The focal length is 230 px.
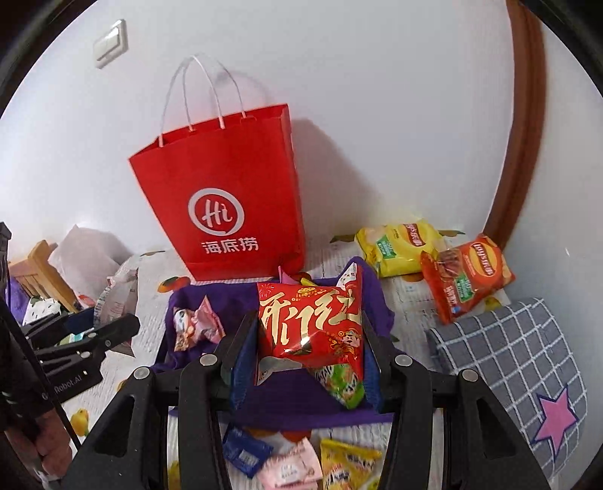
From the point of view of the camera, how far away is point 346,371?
23.4 cm

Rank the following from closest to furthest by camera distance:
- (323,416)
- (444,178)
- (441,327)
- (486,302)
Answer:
(323,416), (441,327), (486,302), (444,178)

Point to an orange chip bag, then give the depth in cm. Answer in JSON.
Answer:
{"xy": [467, 275], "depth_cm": 30.6}

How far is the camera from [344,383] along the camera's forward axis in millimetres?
233

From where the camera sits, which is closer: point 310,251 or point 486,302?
point 486,302

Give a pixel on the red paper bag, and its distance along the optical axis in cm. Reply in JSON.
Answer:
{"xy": [222, 204], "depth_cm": 29.8}

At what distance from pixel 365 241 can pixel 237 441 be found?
0.37m

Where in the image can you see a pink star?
[556, 420]

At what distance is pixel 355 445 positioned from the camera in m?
0.20

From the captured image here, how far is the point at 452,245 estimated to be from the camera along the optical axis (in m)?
0.43

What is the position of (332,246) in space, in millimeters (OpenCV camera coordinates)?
(52, -21, 467)

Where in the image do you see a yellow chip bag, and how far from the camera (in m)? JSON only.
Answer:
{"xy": [400, 245], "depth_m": 0.378}

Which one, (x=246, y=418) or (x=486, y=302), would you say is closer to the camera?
(x=246, y=418)

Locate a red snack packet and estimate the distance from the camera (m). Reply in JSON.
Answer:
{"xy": [313, 320], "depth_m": 0.094}

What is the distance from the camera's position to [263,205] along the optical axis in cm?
30.6

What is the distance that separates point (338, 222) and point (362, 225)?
5.4 cm

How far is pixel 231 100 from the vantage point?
302 mm

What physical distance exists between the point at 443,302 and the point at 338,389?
20.4cm

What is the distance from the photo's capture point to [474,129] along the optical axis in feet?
1.04

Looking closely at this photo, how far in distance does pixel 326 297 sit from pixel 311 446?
212 mm

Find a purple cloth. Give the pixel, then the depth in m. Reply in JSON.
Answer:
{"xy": [302, 407], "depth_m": 0.240}

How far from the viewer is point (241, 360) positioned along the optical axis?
7.5 centimetres

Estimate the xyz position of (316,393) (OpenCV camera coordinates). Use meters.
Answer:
(0.012, 0.170, 0.253)
